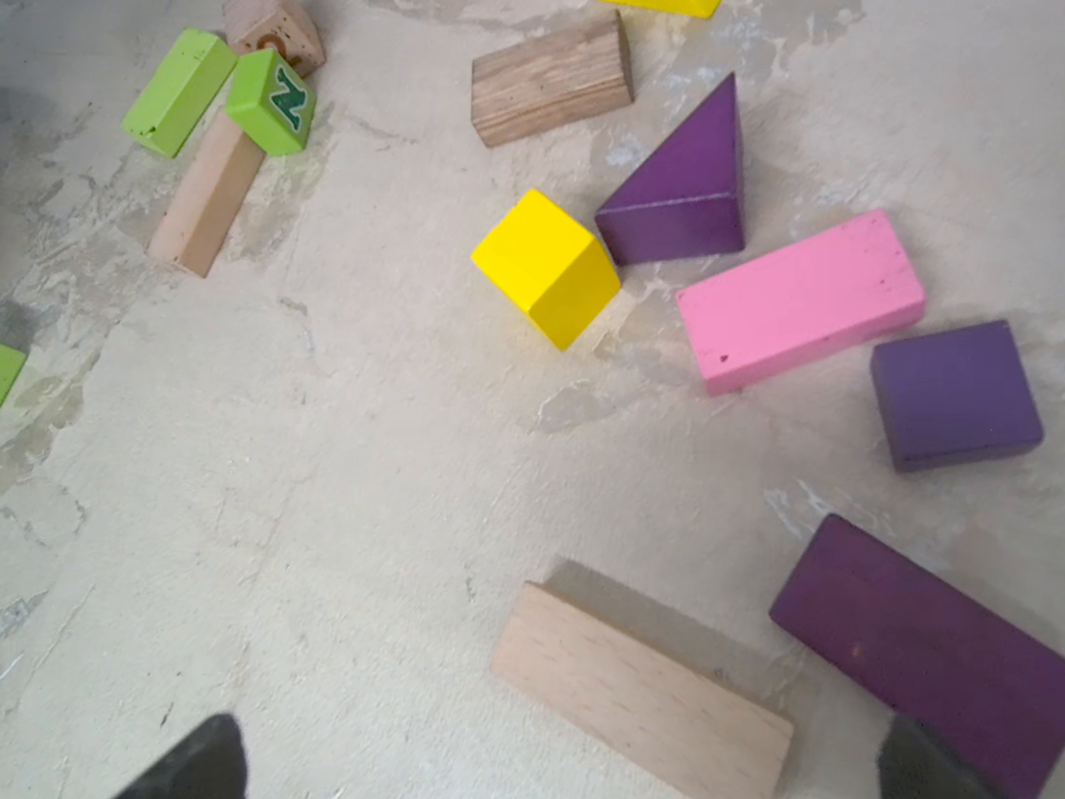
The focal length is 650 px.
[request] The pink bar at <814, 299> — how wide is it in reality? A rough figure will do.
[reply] 3 cm or so.
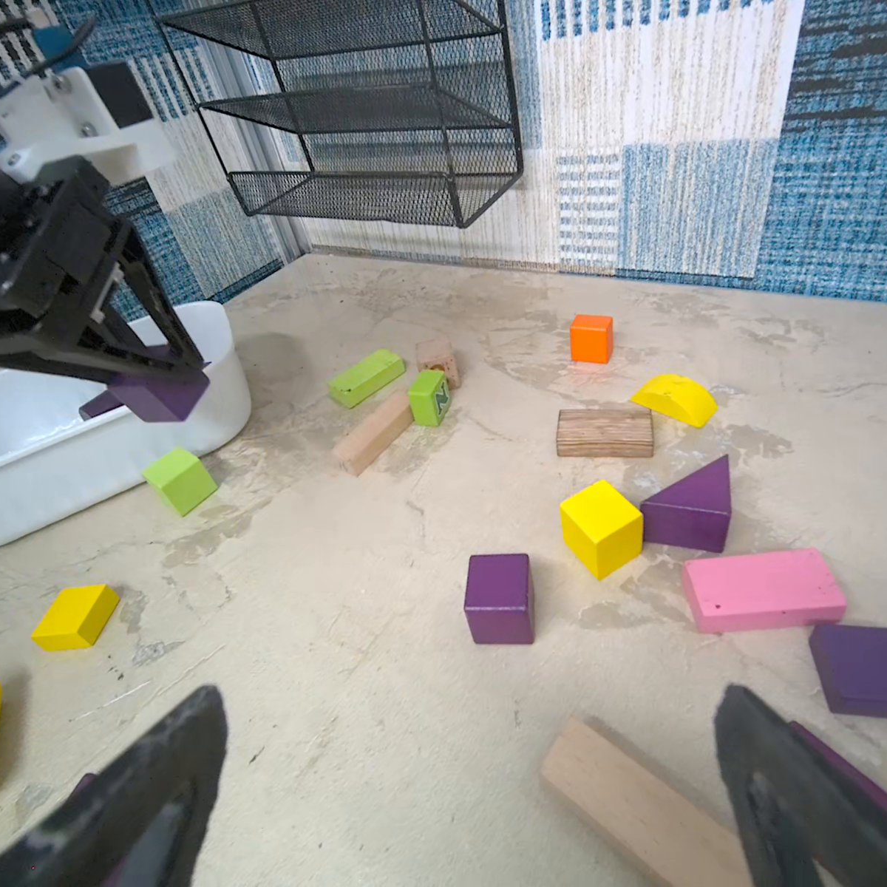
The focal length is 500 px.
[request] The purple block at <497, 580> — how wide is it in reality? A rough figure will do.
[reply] 3 cm or so.
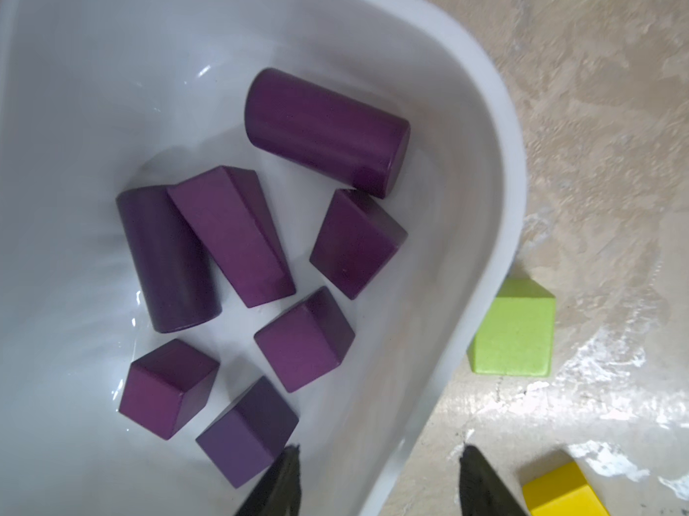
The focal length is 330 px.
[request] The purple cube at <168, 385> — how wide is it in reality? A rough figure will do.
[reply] 4 cm or so.
